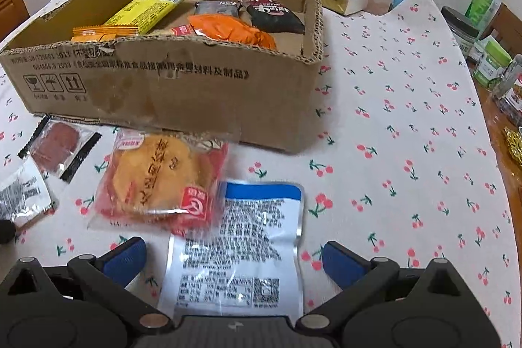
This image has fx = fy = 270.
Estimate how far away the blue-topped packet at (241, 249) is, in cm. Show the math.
Actual size ≈ 7.0 cm
Opposite edges: (171, 248), (298, 250)
Size in pixels = √((298 - 171)² + (250 - 248)²) = 127 px
Distance = focal length × actual size / size in pixels = 270 × 7.0 / 127 = 14.9 cm
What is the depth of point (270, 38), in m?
0.21
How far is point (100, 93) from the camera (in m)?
0.17
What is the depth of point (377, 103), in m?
0.22
